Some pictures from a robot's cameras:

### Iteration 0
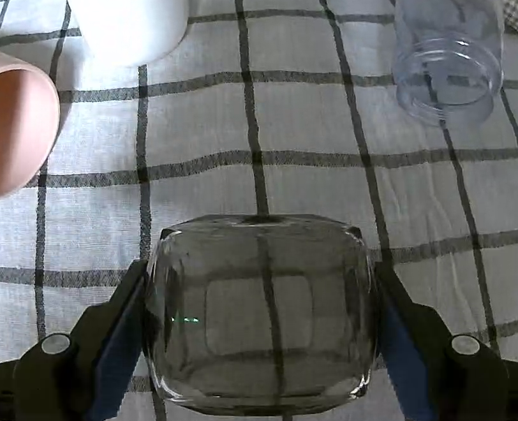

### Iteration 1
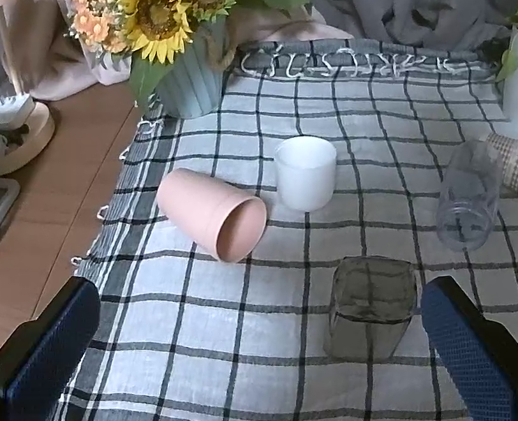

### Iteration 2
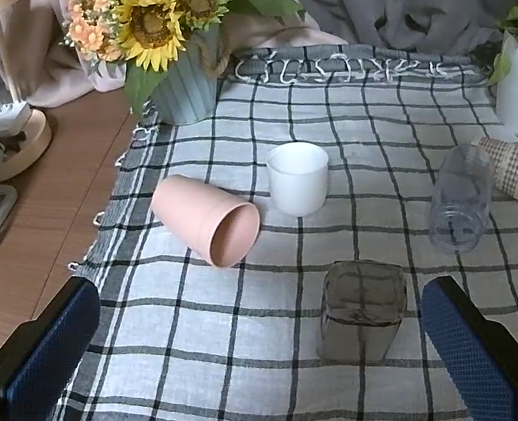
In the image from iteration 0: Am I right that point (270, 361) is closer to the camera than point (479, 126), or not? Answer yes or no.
yes
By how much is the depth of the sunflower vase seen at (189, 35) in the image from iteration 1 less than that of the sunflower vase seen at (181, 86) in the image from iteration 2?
5.3 inches
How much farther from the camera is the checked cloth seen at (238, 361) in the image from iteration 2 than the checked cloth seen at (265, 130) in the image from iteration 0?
5.2 inches
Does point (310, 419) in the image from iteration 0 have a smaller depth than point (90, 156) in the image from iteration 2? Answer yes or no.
yes
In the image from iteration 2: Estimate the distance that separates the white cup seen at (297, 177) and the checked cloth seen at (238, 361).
roughly 7.4 inches
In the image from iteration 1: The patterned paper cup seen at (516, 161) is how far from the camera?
roughly 15.4 inches
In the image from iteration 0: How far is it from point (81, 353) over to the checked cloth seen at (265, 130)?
roughly 6.1 inches
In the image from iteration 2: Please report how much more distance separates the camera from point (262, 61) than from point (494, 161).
roughly 8.9 inches
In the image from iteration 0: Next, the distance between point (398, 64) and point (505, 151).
roughly 3.7 inches
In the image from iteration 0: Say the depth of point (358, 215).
roughly 7.7 inches
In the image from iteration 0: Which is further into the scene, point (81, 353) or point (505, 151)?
point (505, 151)
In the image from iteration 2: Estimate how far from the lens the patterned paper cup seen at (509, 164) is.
roughly 15.7 inches
